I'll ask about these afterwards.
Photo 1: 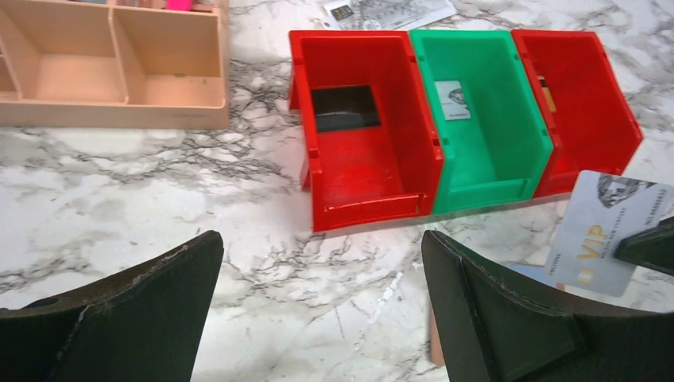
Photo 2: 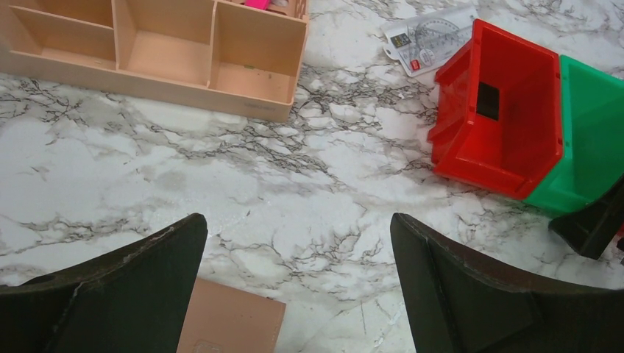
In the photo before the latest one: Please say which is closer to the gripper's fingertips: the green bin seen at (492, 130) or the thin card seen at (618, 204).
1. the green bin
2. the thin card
2
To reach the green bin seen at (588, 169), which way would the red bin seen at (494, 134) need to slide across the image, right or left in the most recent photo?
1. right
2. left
1
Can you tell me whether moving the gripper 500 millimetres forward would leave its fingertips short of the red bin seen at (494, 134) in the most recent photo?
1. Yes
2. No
2
